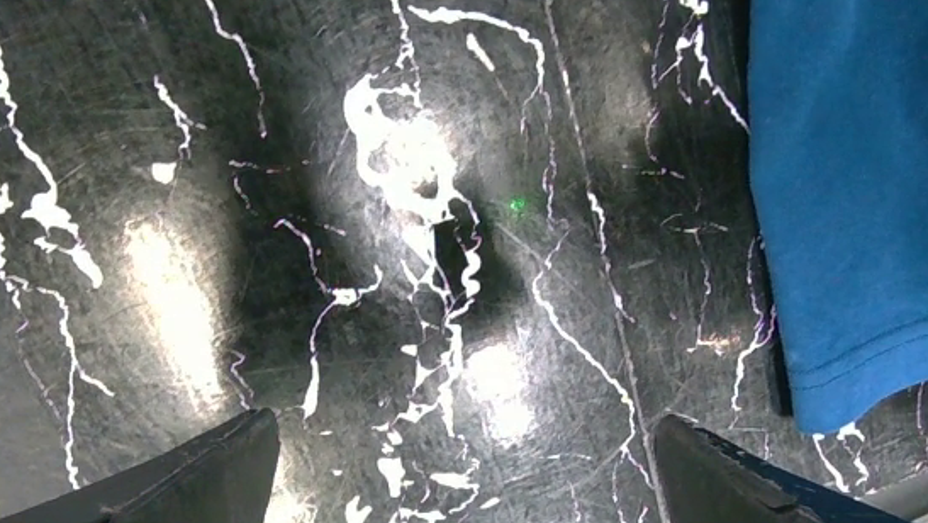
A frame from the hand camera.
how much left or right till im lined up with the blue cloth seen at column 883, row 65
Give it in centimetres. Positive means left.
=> -12.6
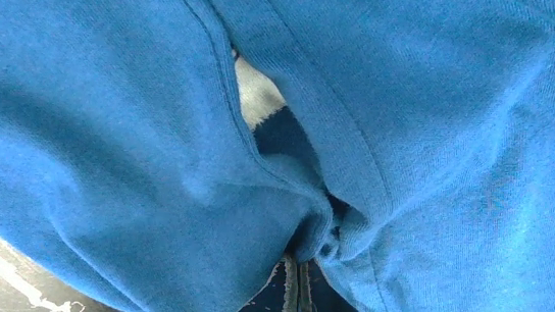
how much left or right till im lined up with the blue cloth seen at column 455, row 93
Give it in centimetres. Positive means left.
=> -4.4
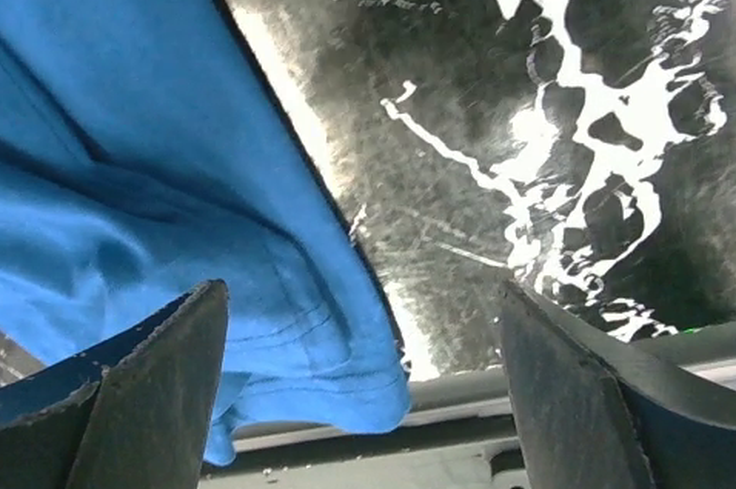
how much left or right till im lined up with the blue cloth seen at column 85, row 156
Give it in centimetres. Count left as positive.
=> 8.2
